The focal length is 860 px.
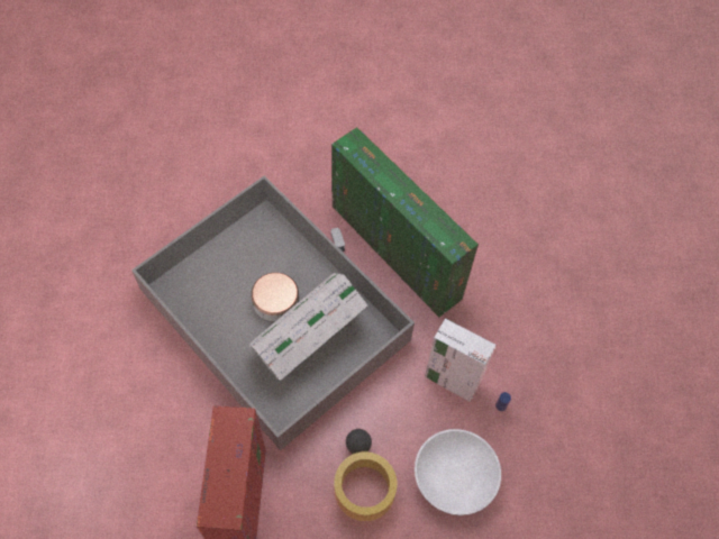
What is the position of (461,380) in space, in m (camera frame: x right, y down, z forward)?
(0.166, 0.181, 1.417)

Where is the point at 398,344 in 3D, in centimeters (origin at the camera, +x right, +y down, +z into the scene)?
(6.6, 12.8, 147.7)

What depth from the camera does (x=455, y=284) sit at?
146.1 centimetres

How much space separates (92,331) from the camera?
4.968 ft

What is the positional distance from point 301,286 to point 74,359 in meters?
0.419

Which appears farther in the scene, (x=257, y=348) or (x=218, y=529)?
(x=257, y=348)

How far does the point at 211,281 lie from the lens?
5.131 feet

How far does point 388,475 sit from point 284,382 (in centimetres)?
24.5

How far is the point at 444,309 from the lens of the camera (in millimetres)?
1525

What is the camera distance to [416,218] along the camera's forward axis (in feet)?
4.606

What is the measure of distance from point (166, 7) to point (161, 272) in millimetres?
671

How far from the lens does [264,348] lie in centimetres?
140.9

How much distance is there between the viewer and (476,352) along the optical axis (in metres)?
1.332

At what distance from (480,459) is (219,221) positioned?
627 mm

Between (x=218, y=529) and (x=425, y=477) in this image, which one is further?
(x=425, y=477)

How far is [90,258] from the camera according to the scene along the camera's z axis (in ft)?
5.195

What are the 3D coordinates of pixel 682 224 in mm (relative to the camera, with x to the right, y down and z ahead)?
(606, -86, 1648)

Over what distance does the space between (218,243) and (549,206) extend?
0.633 m

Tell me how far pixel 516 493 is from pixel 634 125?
2.623ft

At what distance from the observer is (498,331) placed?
1534 mm
